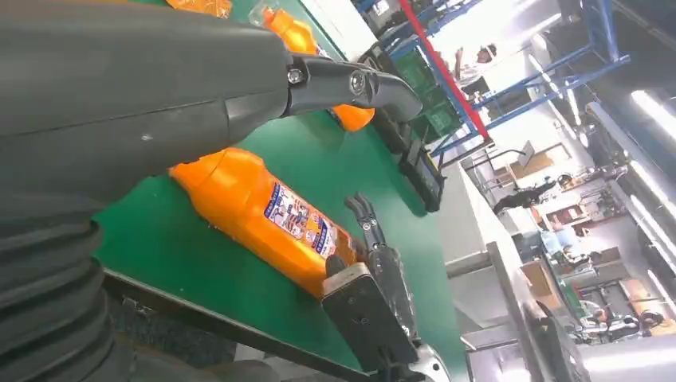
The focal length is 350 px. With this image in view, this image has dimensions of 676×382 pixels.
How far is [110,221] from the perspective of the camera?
0.261 metres

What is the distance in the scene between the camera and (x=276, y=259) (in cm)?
35.6

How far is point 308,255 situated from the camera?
358 millimetres

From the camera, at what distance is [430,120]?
2770 mm

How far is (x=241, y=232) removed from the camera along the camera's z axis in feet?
1.086
